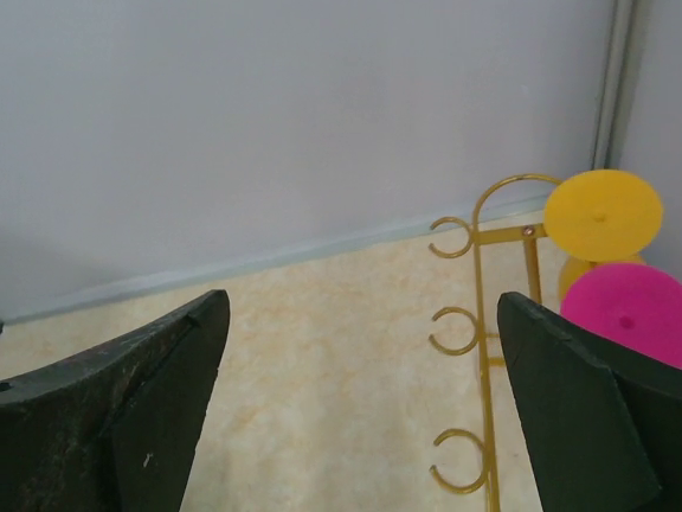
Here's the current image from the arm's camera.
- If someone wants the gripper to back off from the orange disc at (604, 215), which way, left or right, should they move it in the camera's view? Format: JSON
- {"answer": "left"}
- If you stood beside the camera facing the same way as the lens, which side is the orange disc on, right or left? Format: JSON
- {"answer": "right"}
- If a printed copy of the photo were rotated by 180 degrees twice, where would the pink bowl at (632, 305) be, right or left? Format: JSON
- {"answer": "right"}
